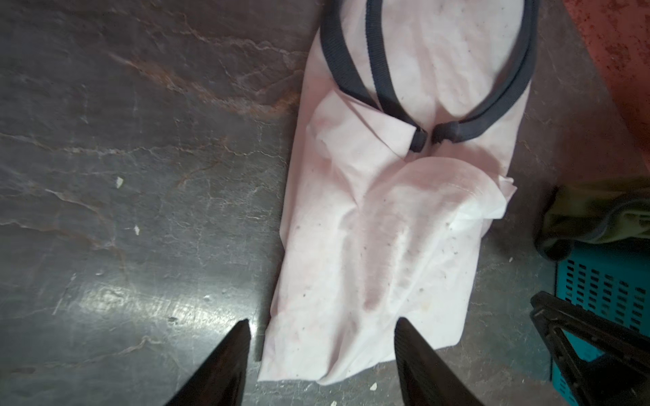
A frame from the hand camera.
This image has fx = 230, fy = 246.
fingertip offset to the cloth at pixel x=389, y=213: right 5.3 cm; up 0.2 cm; forward 9.0 cm
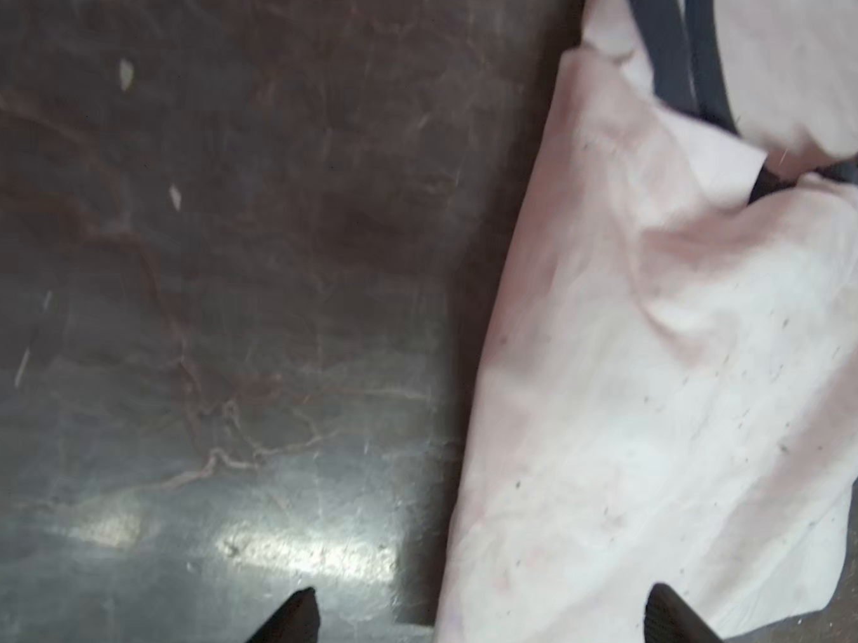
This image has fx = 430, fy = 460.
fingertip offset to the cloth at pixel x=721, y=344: right 9.2 cm; up 2.2 cm; forward 8.5 cm
